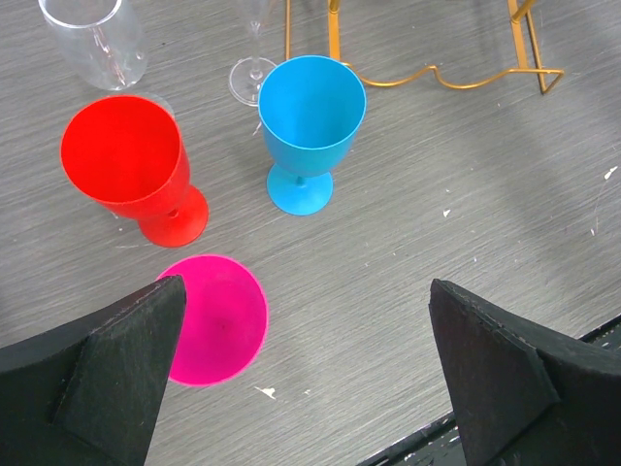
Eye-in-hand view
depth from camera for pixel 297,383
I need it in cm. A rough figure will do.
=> Pixel 297,383 sits 42 cm from the camera.
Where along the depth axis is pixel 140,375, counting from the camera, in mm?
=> The estimated depth of pixel 140,375 from the camera is 111 mm.
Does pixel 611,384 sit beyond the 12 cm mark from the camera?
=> nope
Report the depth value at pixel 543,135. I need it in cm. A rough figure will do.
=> Pixel 543,135 lies at roughly 53 cm from the camera.
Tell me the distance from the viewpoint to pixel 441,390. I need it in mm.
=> From the viewpoint of this photo, pixel 441,390 is 433 mm away.
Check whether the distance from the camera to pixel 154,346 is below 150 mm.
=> yep
